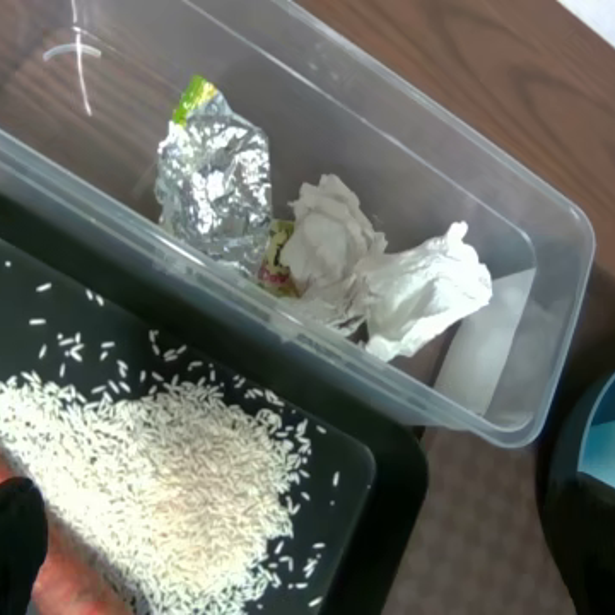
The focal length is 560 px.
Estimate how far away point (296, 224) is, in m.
0.32
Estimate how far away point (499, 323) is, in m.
0.30
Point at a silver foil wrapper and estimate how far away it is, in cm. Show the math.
Pixel: (214, 147)
Opposite edges: (156, 181), (269, 181)
Size in the image = 269 − 156 = 113 px
Real size ≈ 5.8 cm
Depth = focal length × real size / size in the image = 560 × 5.8 / 113 = 28.7 cm
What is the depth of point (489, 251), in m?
0.32
